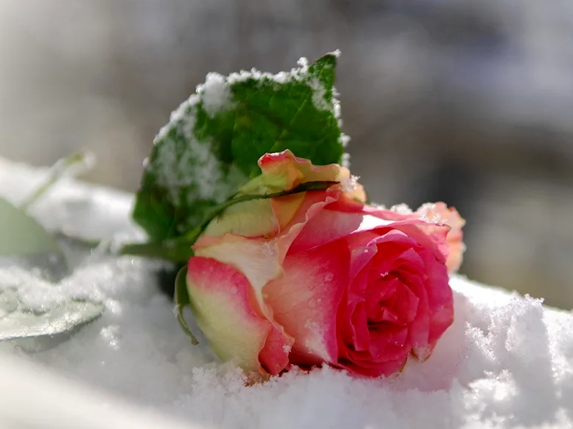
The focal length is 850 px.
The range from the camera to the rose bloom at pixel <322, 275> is 17.5 centimeters.
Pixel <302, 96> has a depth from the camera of 19.7 centimeters.
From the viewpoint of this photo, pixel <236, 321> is 17.9 centimeters away.
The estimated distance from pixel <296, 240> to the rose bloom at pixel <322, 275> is 1.0 centimeters.
